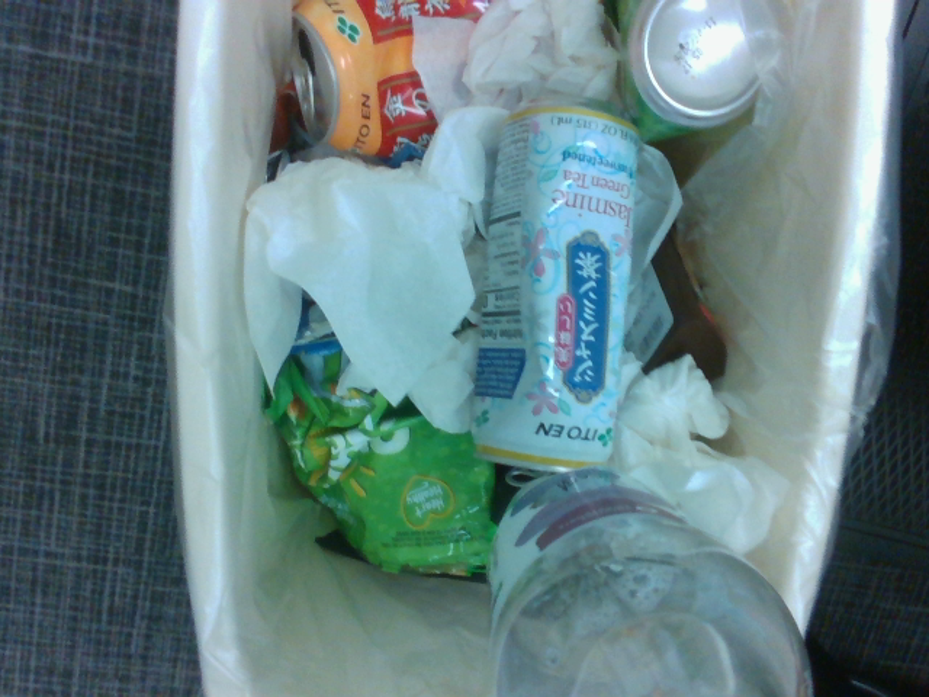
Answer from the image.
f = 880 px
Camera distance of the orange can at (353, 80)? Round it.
About 35 cm.
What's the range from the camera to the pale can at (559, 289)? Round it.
33 cm or so.
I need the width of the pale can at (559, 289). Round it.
Somewhere near 6 cm.
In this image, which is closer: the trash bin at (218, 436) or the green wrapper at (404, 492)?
The trash bin, it seems.
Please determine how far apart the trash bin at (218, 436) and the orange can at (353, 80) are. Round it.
Around 15 cm.
